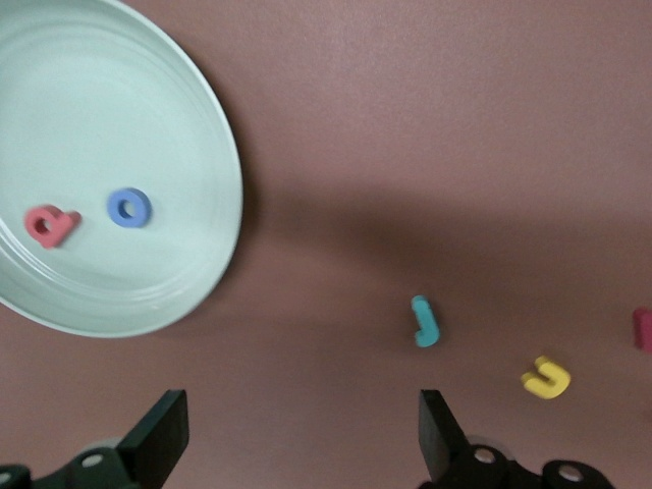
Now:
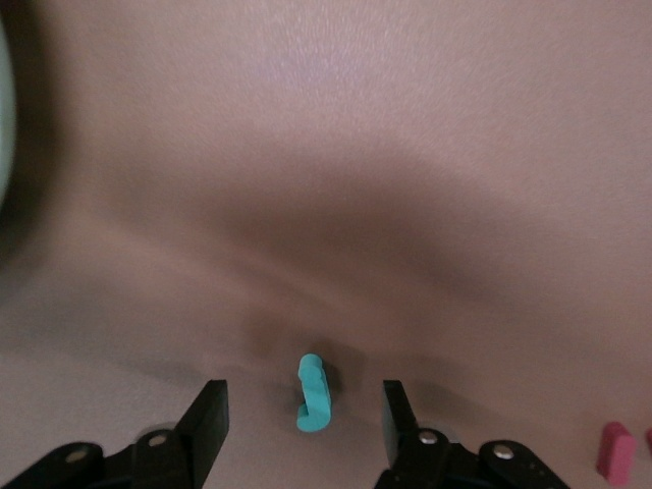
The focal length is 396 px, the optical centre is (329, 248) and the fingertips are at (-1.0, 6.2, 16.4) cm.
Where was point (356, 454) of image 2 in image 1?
[462, 361]
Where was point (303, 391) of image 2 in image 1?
[416, 319]
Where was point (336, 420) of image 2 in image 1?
[443, 337]
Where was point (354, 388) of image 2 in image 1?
[453, 317]
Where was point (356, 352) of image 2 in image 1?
[449, 294]
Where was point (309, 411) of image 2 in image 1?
[423, 333]
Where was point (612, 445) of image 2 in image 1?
[640, 323]
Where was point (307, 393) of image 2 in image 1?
[419, 320]
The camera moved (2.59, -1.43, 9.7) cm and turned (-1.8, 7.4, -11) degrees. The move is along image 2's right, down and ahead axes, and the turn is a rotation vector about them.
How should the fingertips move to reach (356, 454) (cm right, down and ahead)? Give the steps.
Same point in image 1: (462, 361)
Lens distortion: small
Without the rotation = (462, 361) rotated by (1.8, -7.4, 11) degrees = (385, 362)
Shift in y = 362 − 454 = -92 px
Pixels from centre = 362 − 248 = 114 px
Depth = (focal length × move down − pixels from centre × move ahead) ÷ shift = (396 × (-1.43) − 114 × 9.7) ÷ (-92) = (-566.28 − 1105.8) ÷ (-92) = -1672.08 ÷ (-92) = 18.2 cm
Right of the camera = (x − centre x) × depth ÷ focal length = (356 − 329) × 18.2 ÷ 396 = 1.2 cm
Down from the camera = (y − centre y) × depth ÷ focal length = (454 − 248) × 18.2 ÷ 396 = 9.5 cm
Offset = (right, down, depth) − fingertips = (1.2, 9.5, 18.2) − (-1.0, 6.2, 16.4) = (2.2, 3.3, 1.8) cm
Would closing now pinch that exact spot? no
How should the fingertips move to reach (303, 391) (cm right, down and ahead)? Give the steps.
Same point in image 1: (416, 319)
Lens distortion: small
Without the rotation = (416, 319) rotated by (1.8, -7.4, 11) degrees = (350, 315)
Shift in y = 315 − 391 = -76 px
Pixels from centre = 315 − 248 = 67 px
Depth = (focal length × move down − pixels from centre × move ahead) ÷ shift = (396 × (-1.43) − 67 × 9.7) ÷ (-76) = (-566.28 − 649.9) ÷ (-76) = -1216.18 ÷ (-76) = 16.0 cm
Right of the camera = (x − centre x) × depth ÷ focal length = (303 − 329) × 16.0 ÷ 396 = -1.1 cm
Down from the camera = (y − centre y) × depth ÷ focal length = (391 − 248) × 16.0 ÷ 396 = 5.8 cm
Offset = (right, down, depth) − fingertips = (-1.1, 5.8, 16.0) − (-1.0, 6.2, 16.4) = (-0.1, -0.4, -0.4) cm
Would closing now pinch that exact spot? yes
